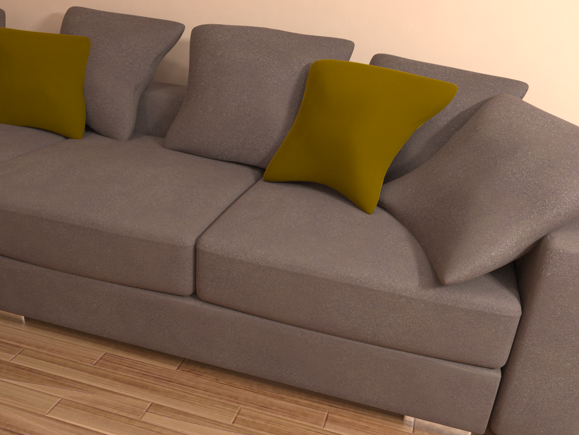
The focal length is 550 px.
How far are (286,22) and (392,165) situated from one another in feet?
3.71

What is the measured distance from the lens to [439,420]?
179 centimetres

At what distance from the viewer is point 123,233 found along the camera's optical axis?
185 cm

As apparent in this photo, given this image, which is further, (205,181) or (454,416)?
(205,181)

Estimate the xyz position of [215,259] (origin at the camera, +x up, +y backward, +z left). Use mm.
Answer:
(-135, -1786, 238)

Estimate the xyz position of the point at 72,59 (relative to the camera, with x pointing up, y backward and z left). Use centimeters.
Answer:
(75, -264, 103)

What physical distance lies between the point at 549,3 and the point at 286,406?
6.94ft

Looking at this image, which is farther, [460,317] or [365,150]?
[365,150]

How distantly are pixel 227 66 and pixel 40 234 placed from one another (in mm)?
1034

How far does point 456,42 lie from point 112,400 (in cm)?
220

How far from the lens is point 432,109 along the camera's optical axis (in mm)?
1964

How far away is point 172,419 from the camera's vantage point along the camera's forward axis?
1799 mm

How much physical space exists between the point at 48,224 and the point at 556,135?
1.68 meters

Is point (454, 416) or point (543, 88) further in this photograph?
point (543, 88)

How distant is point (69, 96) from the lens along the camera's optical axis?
261cm

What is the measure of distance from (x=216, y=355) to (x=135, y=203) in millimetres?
608

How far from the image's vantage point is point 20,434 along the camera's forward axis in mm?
1696

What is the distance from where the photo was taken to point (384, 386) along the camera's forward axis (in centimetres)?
179

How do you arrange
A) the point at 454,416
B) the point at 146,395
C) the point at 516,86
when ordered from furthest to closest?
1. the point at 516,86
2. the point at 146,395
3. the point at 454,416

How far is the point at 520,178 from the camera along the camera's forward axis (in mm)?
1587

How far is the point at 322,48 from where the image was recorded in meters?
2.41

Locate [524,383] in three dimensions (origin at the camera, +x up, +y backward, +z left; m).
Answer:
(-0.50, -1.65, -0.70)

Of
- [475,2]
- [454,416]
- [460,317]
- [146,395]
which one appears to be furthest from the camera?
[475,2]
